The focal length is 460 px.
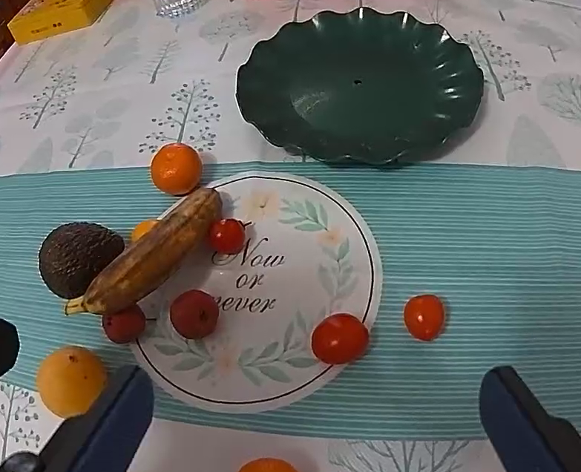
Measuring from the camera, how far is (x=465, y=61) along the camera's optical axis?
1.361 ft

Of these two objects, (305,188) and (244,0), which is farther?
(244,0)

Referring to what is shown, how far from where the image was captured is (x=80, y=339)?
33.7 centimetres

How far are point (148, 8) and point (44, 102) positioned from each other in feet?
0.756

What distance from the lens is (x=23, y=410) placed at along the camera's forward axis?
308 mm

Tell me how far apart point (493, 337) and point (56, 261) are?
32.5 centimetres

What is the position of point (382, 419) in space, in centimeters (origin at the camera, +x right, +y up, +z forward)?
(5.9, -11.9, 27.3)

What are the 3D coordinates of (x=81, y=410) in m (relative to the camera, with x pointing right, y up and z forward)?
(-0.145, -0.118, 0.271)

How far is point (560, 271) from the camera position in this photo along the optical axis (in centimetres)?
30.4

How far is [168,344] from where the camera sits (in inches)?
12.75

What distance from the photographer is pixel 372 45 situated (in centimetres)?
46.6

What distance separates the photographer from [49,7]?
62.4cm

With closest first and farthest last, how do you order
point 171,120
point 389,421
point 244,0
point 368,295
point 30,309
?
point 389,421 → point 368,295 → point 30,309 → point 171,120 → point 244,0

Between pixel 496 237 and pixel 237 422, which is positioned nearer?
pixel 237 422

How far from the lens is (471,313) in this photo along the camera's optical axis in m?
0.301

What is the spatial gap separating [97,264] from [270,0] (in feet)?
1.466

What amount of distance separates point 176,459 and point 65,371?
0.317 feet

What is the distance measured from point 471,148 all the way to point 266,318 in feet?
0.768

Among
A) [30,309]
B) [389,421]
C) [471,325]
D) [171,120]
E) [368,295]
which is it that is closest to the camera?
[389,421]

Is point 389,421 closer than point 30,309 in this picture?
Yes

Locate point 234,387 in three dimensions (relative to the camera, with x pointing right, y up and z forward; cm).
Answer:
(-4.0, -10.4, 30.0)

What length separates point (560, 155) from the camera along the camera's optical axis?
0.362 m

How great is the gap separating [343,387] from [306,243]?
0.383ft
